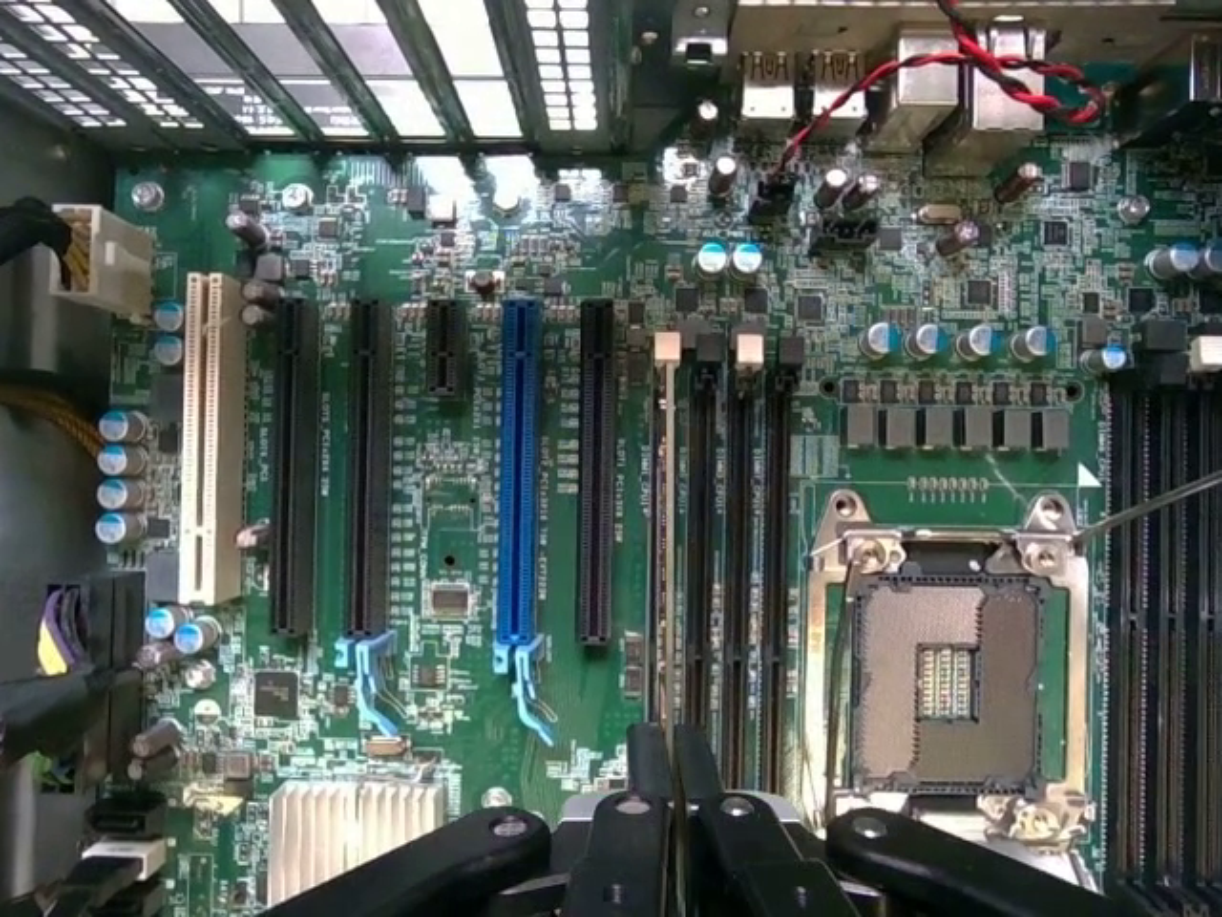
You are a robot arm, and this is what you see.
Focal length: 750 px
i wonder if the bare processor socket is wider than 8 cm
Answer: No.
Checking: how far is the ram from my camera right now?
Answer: 19.8 cm.
